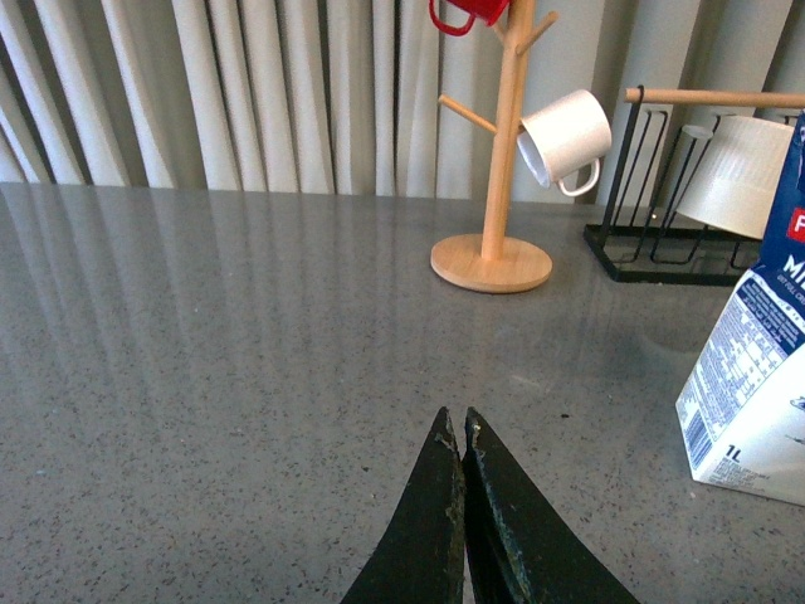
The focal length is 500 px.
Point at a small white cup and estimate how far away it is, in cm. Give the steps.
Position in the image: (564, 139)
Endpoints: (528, 168), (609, 125)
Apparent span = √((609 - 528)² + (168 - 125)²) = 92 px
True span ≈ 8.8 cm
Depth = focal length · true span / apparent span = 500 · 8.8 / 92 = 47.8 cm
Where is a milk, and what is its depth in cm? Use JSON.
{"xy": [755, 378], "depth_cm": 25.9}
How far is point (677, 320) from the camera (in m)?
0.461
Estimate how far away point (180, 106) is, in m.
0.720
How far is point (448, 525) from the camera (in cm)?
6.8
